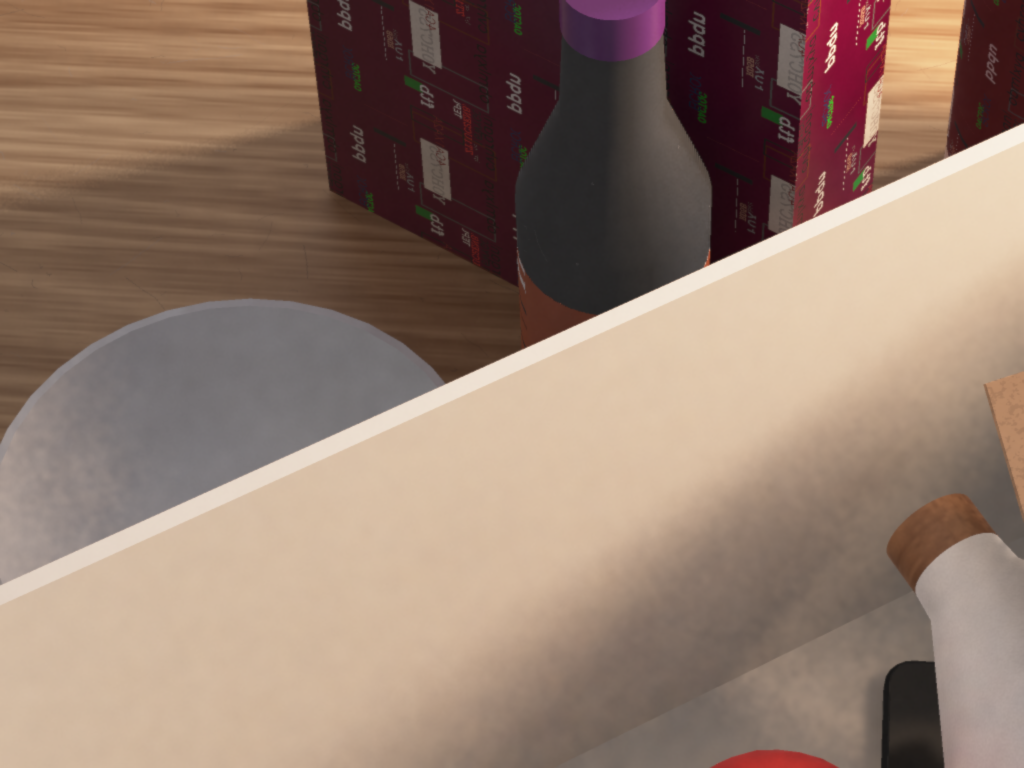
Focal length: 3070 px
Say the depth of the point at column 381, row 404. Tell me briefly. Estimated at 40.5 in.
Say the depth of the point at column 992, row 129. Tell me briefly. Estimated at 40.1 in.
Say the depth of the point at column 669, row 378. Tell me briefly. Estimated at 32.9 in.
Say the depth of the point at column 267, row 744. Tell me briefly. Estimated at 34.4 in.
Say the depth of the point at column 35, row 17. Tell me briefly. Estimated at 46.2 in.
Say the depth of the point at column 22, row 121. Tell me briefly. Estimated at 45.0 in.
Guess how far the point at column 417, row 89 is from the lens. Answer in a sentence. The point at column 417, row 89 sits about 40.8 in away.
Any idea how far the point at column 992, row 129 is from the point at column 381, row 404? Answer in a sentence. I get 8.8 in.
